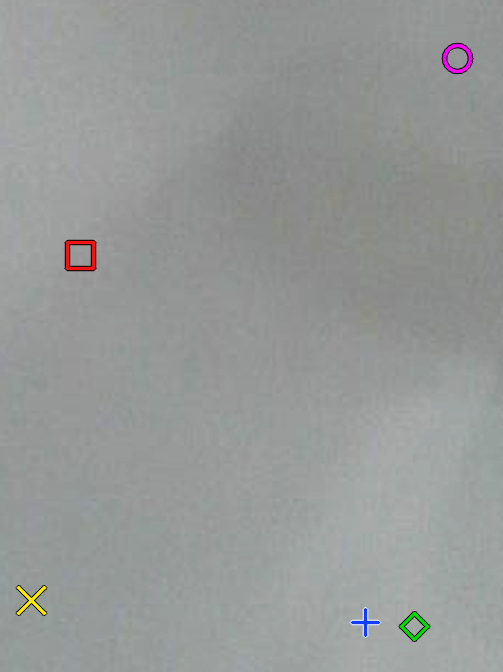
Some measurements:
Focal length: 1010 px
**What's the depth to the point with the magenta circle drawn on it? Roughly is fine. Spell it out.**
two hundred eighty-nine millimetres

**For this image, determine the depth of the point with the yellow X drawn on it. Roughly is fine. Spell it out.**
two hundred ninety-one millimetres

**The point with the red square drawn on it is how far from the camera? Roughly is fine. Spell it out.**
two hundred seventy-six millimetres

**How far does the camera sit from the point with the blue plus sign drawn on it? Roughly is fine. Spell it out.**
three hundred sixteen millimetres

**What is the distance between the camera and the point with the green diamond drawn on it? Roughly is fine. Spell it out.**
three hundred twenty millimetres

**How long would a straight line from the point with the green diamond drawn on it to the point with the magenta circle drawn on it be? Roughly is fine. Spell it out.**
one hundred seventy-three millimetres

